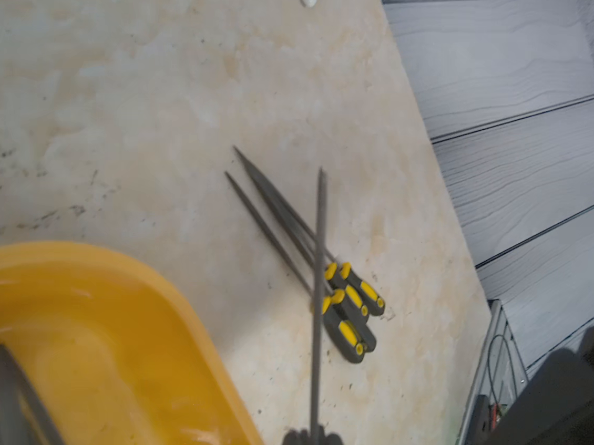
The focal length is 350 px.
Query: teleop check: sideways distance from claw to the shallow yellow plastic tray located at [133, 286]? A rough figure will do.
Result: Left: 6 centimetres.
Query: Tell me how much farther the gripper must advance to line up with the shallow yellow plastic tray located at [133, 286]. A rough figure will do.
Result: About 4 centimetres.
